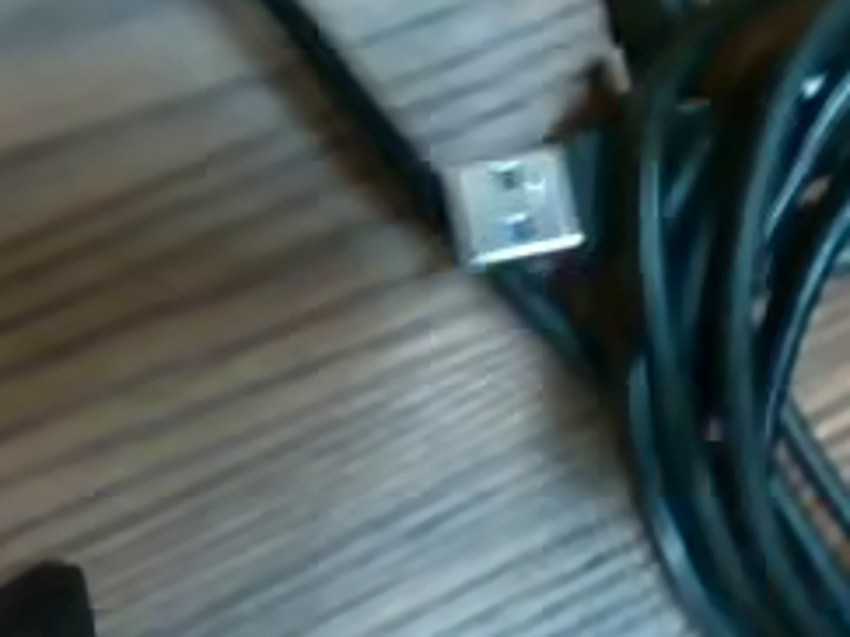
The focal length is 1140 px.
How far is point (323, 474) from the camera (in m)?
0.15
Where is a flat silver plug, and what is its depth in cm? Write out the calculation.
Position in the image: (515, 204)
Endpoints: (452, 223), (571, 195)
Size in pixels = √((571 - 452)² + (223 - 195)²) = 122 px
Actual size ≈ 1.4 cm
Depth = focal length · actual size / size in pixels = 1140 · 1.4 / 122 = 13.1 cm
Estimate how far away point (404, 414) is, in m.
0.15
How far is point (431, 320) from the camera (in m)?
0.15
